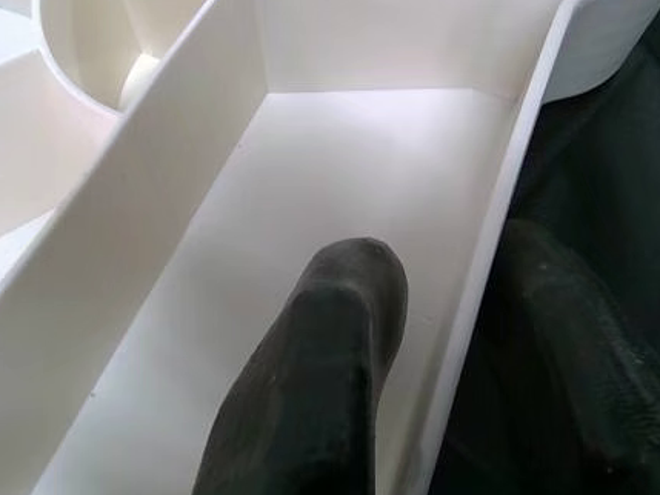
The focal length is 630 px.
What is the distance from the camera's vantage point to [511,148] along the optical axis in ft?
0.306

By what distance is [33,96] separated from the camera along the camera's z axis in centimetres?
14.2

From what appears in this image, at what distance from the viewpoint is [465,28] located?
142mm

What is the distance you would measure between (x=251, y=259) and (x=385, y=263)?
0.067 meters

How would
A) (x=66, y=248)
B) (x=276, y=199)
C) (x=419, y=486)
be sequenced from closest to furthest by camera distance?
1. (x=419, y=486)
2. (x=66, y=248)
3. (x=276, y=199)

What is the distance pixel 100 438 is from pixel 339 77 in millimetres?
101

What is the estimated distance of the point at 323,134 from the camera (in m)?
0.160

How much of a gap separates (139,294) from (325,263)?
6.9 centimetres

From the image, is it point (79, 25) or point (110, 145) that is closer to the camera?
point (110, 145)

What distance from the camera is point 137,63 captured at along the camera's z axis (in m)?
0.179

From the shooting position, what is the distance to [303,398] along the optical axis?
2.43 inches

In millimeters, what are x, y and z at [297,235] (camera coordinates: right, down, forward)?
(-7, -3, 146)

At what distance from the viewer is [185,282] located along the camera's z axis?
0.140 m

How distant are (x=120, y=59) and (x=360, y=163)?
0.074 m

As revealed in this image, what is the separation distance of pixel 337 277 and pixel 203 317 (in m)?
0.068

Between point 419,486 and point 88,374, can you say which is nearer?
point 419,486

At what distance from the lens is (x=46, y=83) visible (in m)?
0.142

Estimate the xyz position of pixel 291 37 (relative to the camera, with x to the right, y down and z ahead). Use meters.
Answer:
(-0.009, -0.053, 0.155)

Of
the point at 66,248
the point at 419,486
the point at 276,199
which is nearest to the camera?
the point at 419,486

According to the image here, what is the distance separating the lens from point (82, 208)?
110 millimetres

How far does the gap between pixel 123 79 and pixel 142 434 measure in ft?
0.325

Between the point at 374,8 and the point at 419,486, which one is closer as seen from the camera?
the point at 419,486

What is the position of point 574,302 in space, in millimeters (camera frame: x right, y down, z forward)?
(28, 6, 69)
